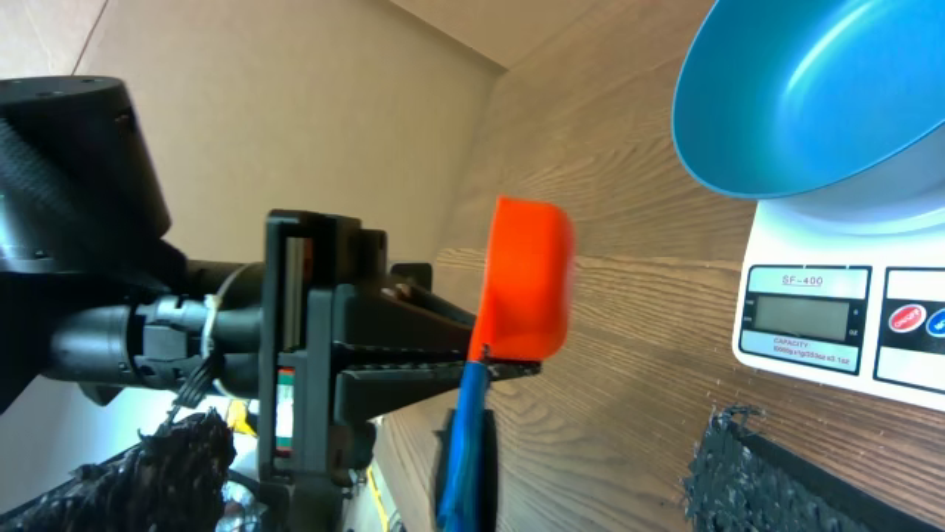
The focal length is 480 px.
[request] Fingertips to the display at (799, 316), what's the distance, in centimeters? Number only.
[reply] 25.6
[request] Side offset from my fingertips to the TARE button at (907, 318), in centimeters?
[reply] 20.6 right
[request] With 7.1 cm more along my pointing direction, would I still be short of the TARE button at (907, 318)? True or false?
[reply] true
